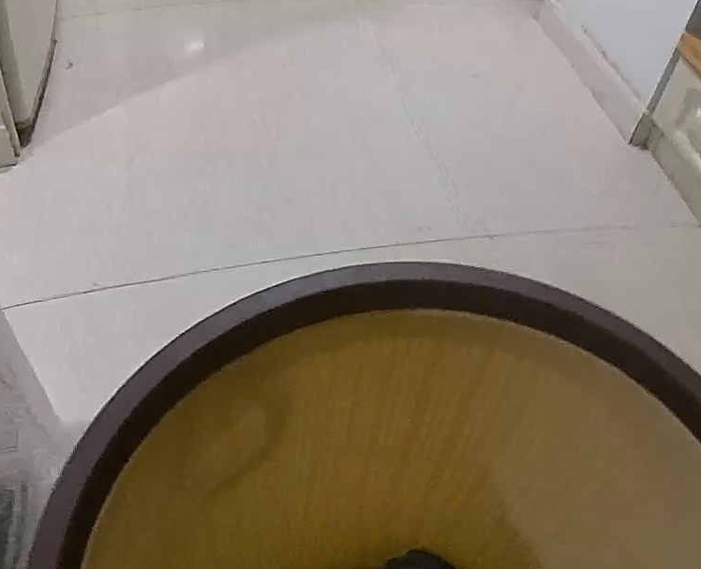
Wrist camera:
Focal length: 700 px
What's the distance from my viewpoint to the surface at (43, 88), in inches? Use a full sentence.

From where the picture was taken, the surface at (43, 88) is about 45.6 inches away.

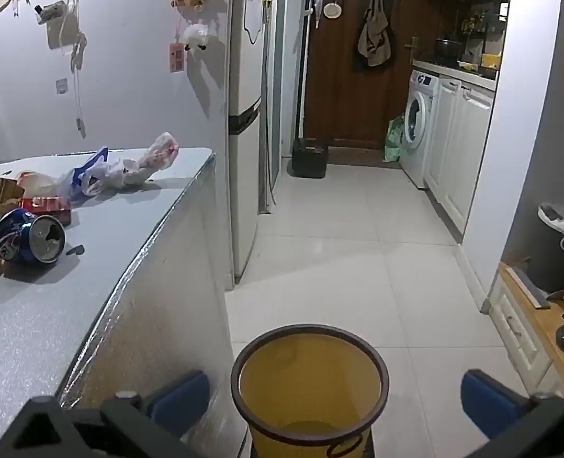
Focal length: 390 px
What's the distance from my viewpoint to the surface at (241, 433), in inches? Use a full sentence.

From where the picture was taken, the surface at (241, 433) is about 36.3 inches away.

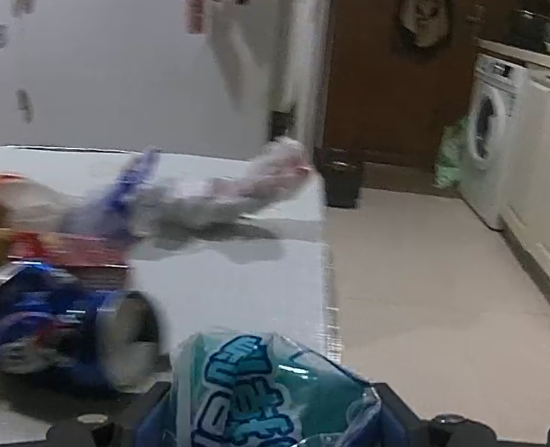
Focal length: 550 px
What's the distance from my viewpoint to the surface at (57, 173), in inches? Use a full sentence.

From where the picture was taken, the surface at (57, 173) is about 25.1 inches away.

